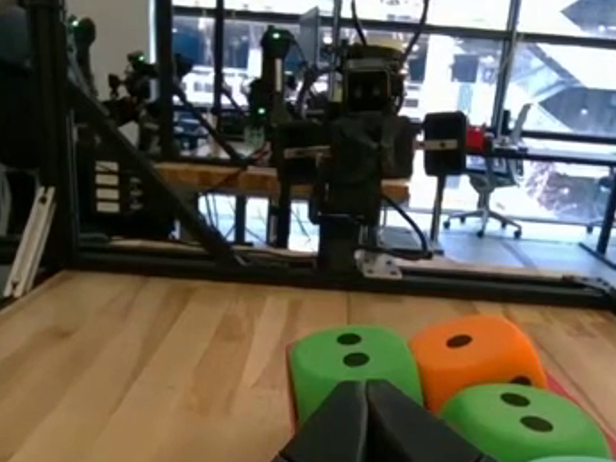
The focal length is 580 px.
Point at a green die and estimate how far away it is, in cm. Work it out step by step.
Location: (341, 354)
Edges: (291, 380), (412, 360)
Size in pixels = √((412 − 291)² + (380 − 360)²) = 123 px
Real size ≈ 7.5 cm
Distance = focal length × real size / size in pixels = 580 × 7.5 / 123 = 35.4 cm
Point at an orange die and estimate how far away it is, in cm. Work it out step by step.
Location: (472, 352)
Edges: (420, 371), (532, 347)
Size in pixels = √((532 − 420)² + (371 − 347)²) = 115 px
Real size ≈ 7.3 cm
Distance = focal length × real size / size in pixels = 580 × 7.3 / 115 = 36.8 cm
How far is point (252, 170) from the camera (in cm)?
173.4
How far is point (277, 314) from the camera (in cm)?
66.6
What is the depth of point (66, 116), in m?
0.692
